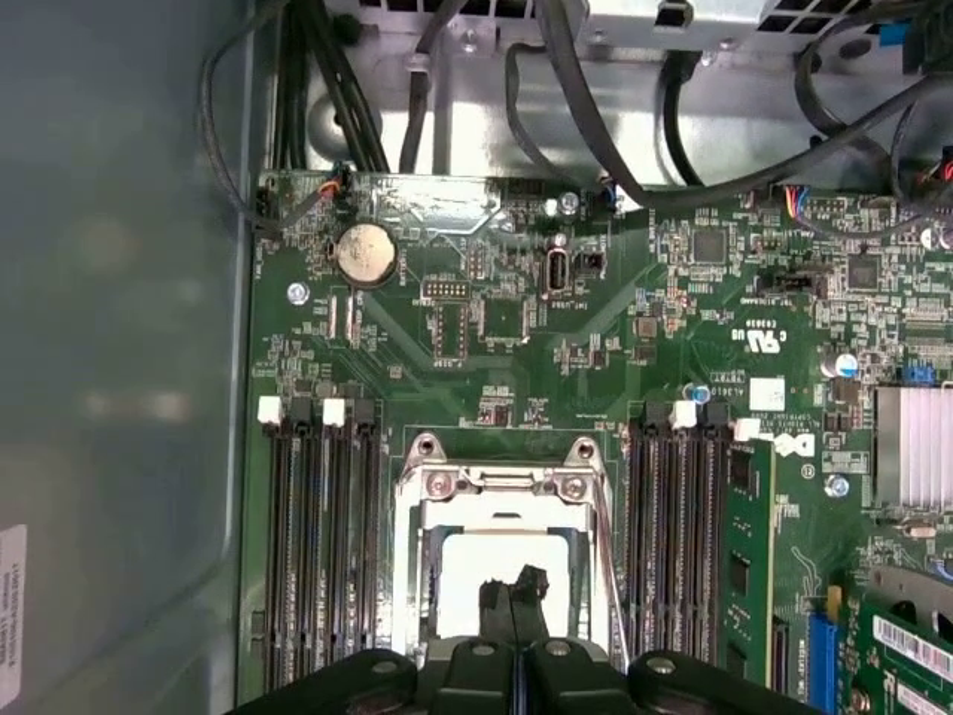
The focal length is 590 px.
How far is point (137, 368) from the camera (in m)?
0.139
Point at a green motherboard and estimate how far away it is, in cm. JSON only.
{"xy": [722, 349], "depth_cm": 21.4}
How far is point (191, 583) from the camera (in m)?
0.172
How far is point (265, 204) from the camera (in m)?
0.203
